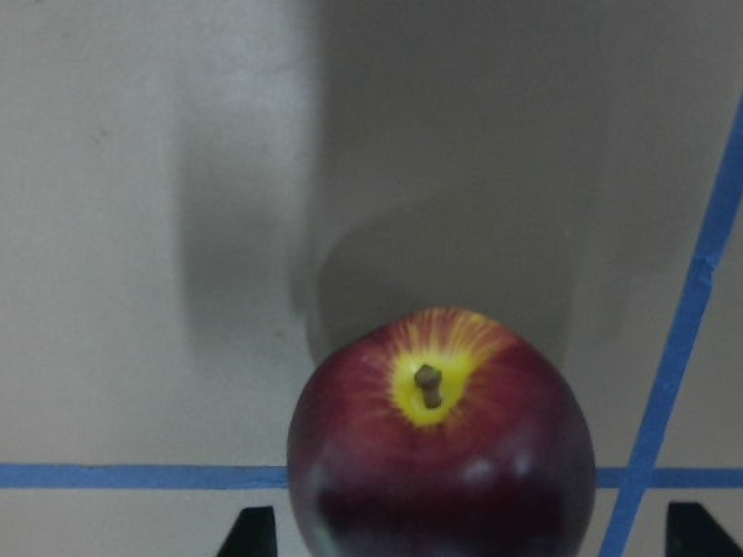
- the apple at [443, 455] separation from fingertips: 31 mm.
